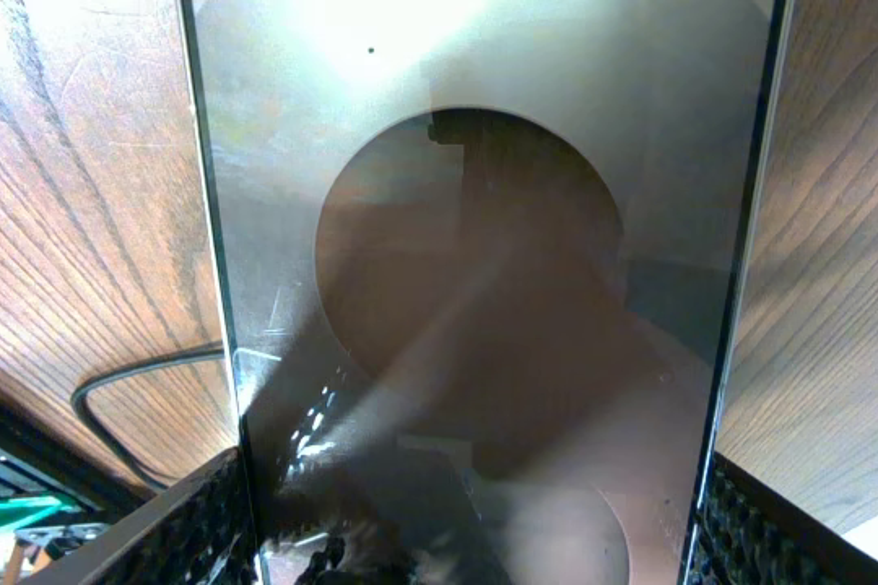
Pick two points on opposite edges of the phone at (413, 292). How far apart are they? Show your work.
Real size ≈ 8.2 cm
Edge pixels: (220, 292), (738, 292)
Size in pixels = 738 − 220 = 518 px
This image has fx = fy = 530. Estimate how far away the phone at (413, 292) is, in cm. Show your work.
Distance = focal length × real size ÷ size in pixels = 530 × 8.2 ÷ 518 = 8.4 cm
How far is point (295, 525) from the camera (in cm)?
9.7
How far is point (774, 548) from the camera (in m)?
0.067
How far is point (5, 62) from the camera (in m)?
0.155
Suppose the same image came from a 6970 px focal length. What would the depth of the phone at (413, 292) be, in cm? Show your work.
Distance = focal length × real size ÷ size in pixels = 6970 × 8.2 ÷ 518 = 110.3 cm
